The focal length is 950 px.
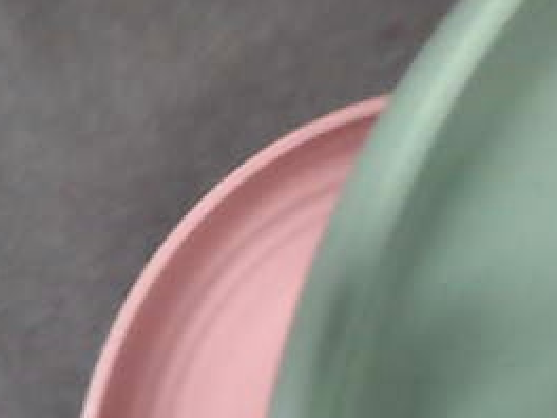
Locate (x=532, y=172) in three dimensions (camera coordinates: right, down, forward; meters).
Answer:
(0.036, -0.005, 0.136)

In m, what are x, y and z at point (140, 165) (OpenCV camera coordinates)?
(-0.037, -0.011, 0.253)

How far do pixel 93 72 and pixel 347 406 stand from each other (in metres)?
0.16

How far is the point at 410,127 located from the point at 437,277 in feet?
0.13

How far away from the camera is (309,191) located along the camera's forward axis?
0.840ft

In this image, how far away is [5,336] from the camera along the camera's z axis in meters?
0.24

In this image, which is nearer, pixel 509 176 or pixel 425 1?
pixel 509 176

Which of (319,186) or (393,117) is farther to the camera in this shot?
(319,186)

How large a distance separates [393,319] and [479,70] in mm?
34

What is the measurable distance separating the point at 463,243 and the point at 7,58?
16.2cm

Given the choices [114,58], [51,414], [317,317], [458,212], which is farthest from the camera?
[114,58]

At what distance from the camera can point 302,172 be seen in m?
0.25

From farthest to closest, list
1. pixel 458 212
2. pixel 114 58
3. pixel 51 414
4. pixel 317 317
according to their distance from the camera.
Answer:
pixel 114 58 → pixel 51 414 → pixel 458 212 → pixel 317 317

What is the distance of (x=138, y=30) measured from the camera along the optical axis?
0.26 m

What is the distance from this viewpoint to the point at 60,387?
0.784ft

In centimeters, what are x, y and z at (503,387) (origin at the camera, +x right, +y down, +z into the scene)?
(3.4, 2.7, 14.4)

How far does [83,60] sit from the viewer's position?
25.7cm

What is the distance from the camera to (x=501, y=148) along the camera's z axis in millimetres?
131

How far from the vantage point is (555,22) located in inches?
5.02

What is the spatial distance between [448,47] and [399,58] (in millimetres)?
177

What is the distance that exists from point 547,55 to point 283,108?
137 millimetres

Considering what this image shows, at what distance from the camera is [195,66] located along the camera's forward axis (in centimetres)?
26.1

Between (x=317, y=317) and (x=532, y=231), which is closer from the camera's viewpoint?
(x=317, y=317)
